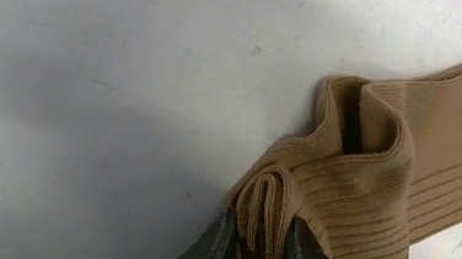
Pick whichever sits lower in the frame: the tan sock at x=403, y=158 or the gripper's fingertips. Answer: the gripper's fingertips
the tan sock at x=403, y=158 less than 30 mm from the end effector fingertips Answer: no
